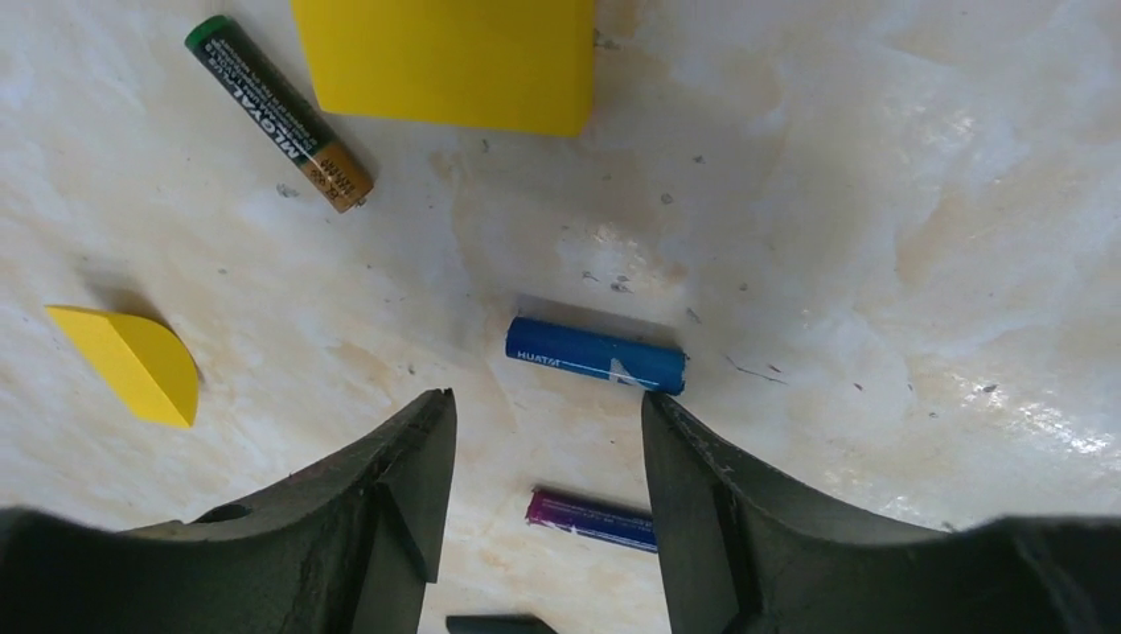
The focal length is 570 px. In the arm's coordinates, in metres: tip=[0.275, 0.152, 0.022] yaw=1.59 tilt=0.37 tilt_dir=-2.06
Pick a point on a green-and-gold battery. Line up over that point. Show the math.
Green-and-gold battery: at (278, 111)
Going straight down, the gripper lands at: (554, 379)
Error right in the image ≈ -0.055 m
Error up in the image ≈ 0.069 m
Image right, in the arm's axes = (cos(yaw), sin(yaw)) = (cos(1.59), sin(1.59)) = (-0.019, 1.000)
Image up, in the arm's axes = (-sin(yaw), cos(yaw)) = (-1.000, -0.019)
Move = error right * image right + error up * image up = -0.055 * (-0.019, 1.000) + 0.069 * (-1.000, -0.019) = (-0.068, -0.056) m
Goal = tip + move = (0.275, 0.152) + (-0.068, -0.056) = (0.207, 0.096) m
Length of the move = sqrt((-0.068)^2 + (-0.056)^2) = 0.088 m
Lined up already (within 0.02 m)? 0.088 >= 0.02, so no
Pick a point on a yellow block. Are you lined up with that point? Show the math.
Yellow block: at (442, 60)
Going straight down, the gripper lands at: (554, 379)
Error right in the image ≈ -0.014 m
Error up in the image ≈ 0.083 m
Image right, in the arm's axes = (cos(yaw), sin(yaw)) = (cos(1.59), sin(1.59)) = (-0.019, 1.000)
Image up, in the arm's axes = (-sin(yaw), cos(yaw)) = (-1.000, -0.019)
Move = error right * image right + error up * image up = -0.014 * (-0.019, 1.000) + 0.083 * (-1.000, -0.019) = (-0.083, -0.016) m
Goal = tip + move = (0.275, 0.152) + (-0.083, -0.016) = (0.192, 0.136) m
Length of the move = sqrt((-0.083)^2 + (-0.016)^2) = 0.085 m
Lined up (within 0.02 m)? 0.085 >= 0.02, so no
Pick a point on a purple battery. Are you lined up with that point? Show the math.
Purple battery: at (590, 519)
Going straight down, the gripper lands at: (554, 379)
Error right in the image ≈ 0.014 m
Error up in the image ≈ -0.055 m
Image right, in the arm's axes = (cos(yaw), sin(yaw)) = (cos(1.59), sin(1.59)) = (-0.019, 1.000)
Image up, in the arm's axes = (-sin(yaw), cos(yaw)) = (-1.000, -0.019)
Move = error right * image right + error up * image up = 0.014 * (-0.019, 1.000) + (-0.055) * (-1.000, -0.019) = (0.055, 0.015) m
Goal = tip + move = (0.275, 0.152) + (0.055, 0.015) = (0.330, 0.167) m
Length of the move = sqrt(0.055^2 + 0.015^2) = 0.057 m
Lined up (within 0.02 m)? 0.057 >= 0.02, so no
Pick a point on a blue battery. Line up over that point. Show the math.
Blue battery: at (595, 358)
Going straight down, the gripper lands at: (554, 379)
Error right in the image ≈ 0.012 m
Error up in the image ≈ 0.017 m
Image right, in the arm's axes = (cos(yaw), sin(yaw)) = (cos(1.59), sin(1.59)) = (-0.019, 1.000)
Image up, in the arm's axes = (-sin(yaw), cos(yaw)) = (-1.000, -0.019)
Move = error right * image right + error up * image up = 0.012 * (-0.019, 1.000) + 0.017 * (-1.000, -0.019) = (-0.017, 0.012) m
Goal = tip + move = (0.275, 0.152) + (-0.017, 0.012) = (0.258, 0.164) m
Length of the move = sqrt((-0.017)^2 + 0.012^2) = 0.021 m
Lined up already (within 0.02 m)? 0.021 >= 0.02, so no
